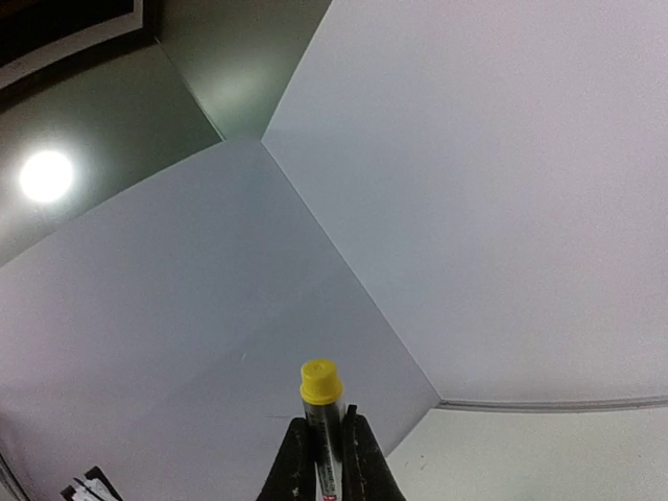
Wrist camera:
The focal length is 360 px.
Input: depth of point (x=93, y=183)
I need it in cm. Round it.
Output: Around 115 centimeters.
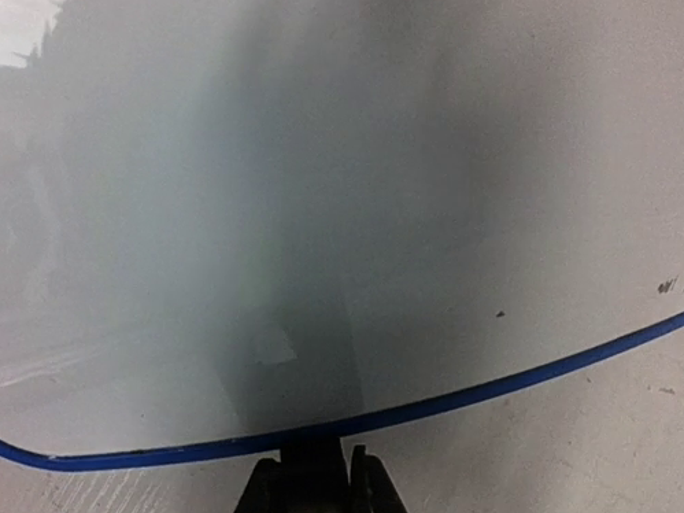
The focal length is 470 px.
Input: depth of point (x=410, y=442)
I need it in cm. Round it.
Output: Around 12 centimeters.
